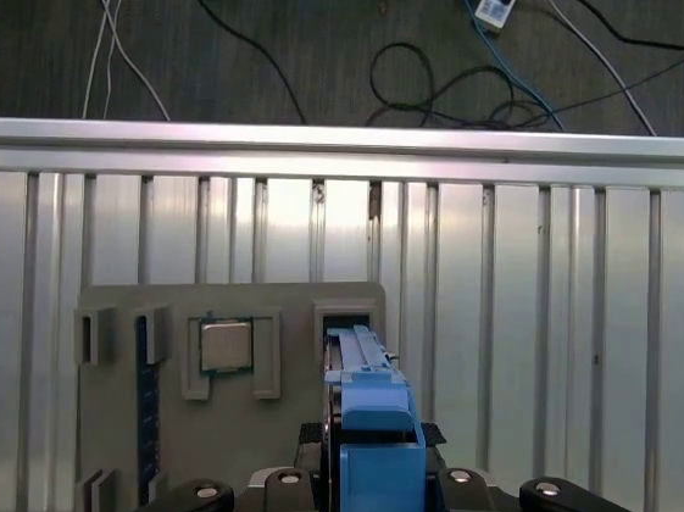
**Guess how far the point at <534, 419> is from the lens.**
0.341m or so.

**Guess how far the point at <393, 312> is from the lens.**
0.339m or so.

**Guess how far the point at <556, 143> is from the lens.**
0.343m or so.

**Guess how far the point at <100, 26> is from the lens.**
1.185m or so.

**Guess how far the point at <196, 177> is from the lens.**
0.339m or so.

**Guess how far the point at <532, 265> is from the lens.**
0.343m or so.

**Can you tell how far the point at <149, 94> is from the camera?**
1.183m from the camera.

